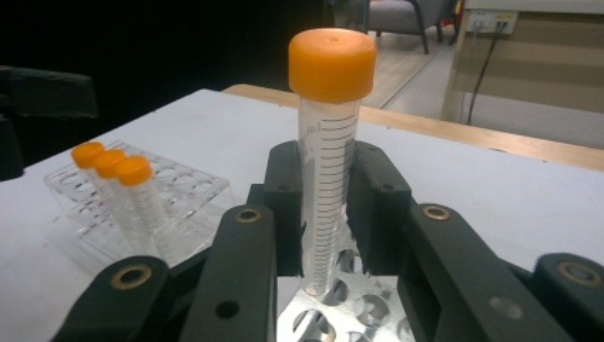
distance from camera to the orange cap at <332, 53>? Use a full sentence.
From where the picture was taken, the orange cap at <332, 53> is about 62 mm away.
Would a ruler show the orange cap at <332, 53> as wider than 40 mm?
No.
